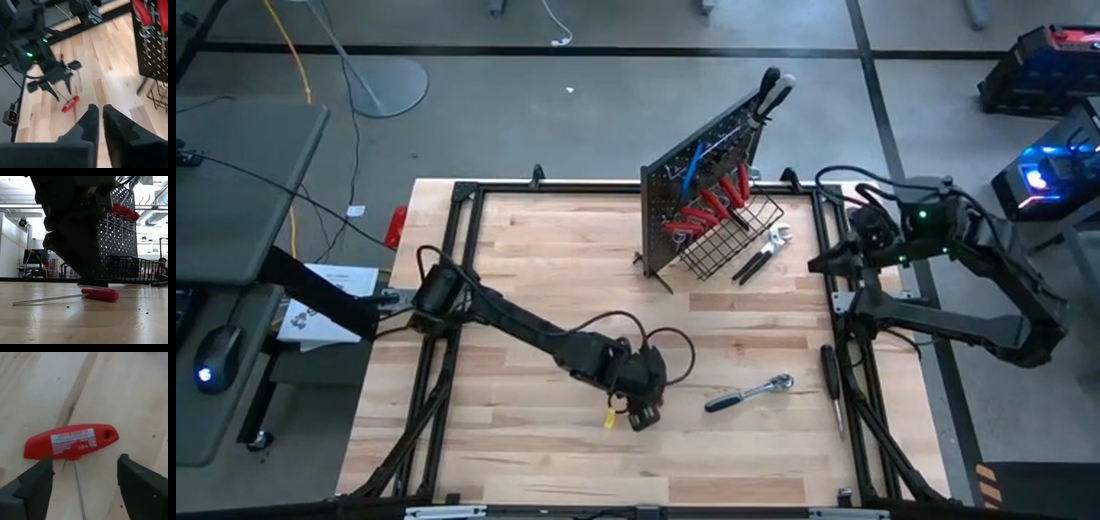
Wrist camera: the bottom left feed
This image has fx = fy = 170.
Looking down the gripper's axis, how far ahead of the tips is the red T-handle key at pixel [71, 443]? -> 2.5 centimetres
